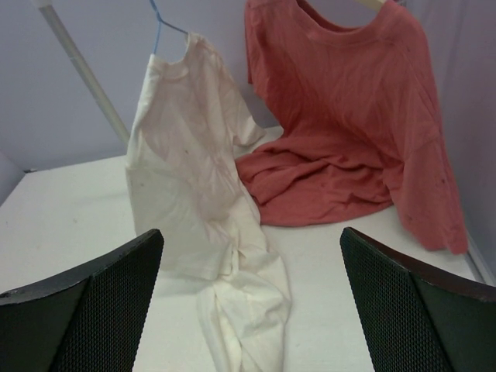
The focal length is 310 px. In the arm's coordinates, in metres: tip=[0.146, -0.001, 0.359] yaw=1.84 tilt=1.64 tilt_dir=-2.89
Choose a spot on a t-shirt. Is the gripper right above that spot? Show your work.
T-shirt: pixel (350, 93)
Where the gripper would land: below the image
Error right in the image ≈ 0.122 m
Error up in the image ≈ 0.359 m
Image right, in the arm's axes = (cos(yaw), sin(yaw)) = (cos(1.84), sin(1.84)) = (-0.266, 0.964)
Image up, in the arm's axes = (-sin(yaw), cos(yaw)) = (-0.964, -0.266)
Move = error right · image right + error up · image up = 0.122 · (-0.266, 0.964) + 0.359 · (-0.964, -0.266) = (-0.379, 0.022) m
Goal = tip + move = (0.146, -0.001) + (-0.379, 0.022) = (-0.233, 0.021) m
Distance to move = √((-0.379)² + 0.022²) = 0.380 m
Lined up (within 0.02 m)? 0.380 ≥ 0.02, so no
